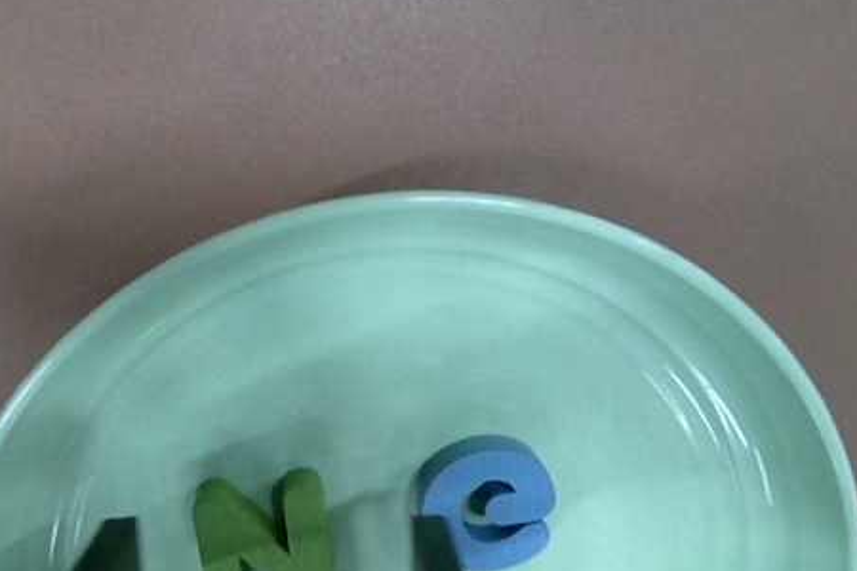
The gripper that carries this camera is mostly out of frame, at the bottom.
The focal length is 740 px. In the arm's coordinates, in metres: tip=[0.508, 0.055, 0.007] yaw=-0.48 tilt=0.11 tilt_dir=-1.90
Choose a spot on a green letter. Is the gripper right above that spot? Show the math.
Green letter: at (239, 539)
Spot straight below the gripper: (274, 543)
Error right in the picture ≈ -0.007 m
Error up in the picture ≈ 0.001 m
Picture right, in the arm's axes = (cos(yaw), sin(yaw)) = (cos(-0.48), sin(-0.48)) = (0.887, -0.462)
Picture up, in the arm's axes = (-sin(yaw), cos(yaw)) = (0.462, 0.887)
Move = error right · picture right + error up · picture up = -0.007 · (0.887, -0.462) + 0.001 · (0.462, 0.887) = (-0.006, 0.004) m
Goal = tip + move = (0.508, 0.055) + (-0.006, 0.004) = (0.502, 0.059) m
Length of the move = √((-0.006)² + 0.004²) = 0.007 m
Lined up (within 0.02 m)? 0.007 < 0.02, so yes
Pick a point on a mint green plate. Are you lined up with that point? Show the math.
Mint green plate: at (349, 335)
Spot straight below the gripper: (274, 543)
Error right in the picture ≈ 0.018 m
Error up in the picture ≈ 0.046 m
Picture right, in the arm's axes = (cos(yaw), sin(yaw)) = (cos(-0.48), sin(-0.48)) = (0.887, -0.462)
Picture up, in the arm's axes = (-sin(yaw), cos(yaw)) = (0.462, 0.887)
Move = error right · picture right + error up · picture up = 0.018 · (0.887, -0.462) + 0.046 · (0.462, 0.887) = (0.037, 0.032) m
Goal = tip + move = (0.508, 0.055) + (0.037, 0.032) = (0.545, 0.087) m
Length of the move = √(0.037² + 0.032²) = 0.049 m
Lined up (within 0.02 m)? 0.049 ≥ 0.02, so no
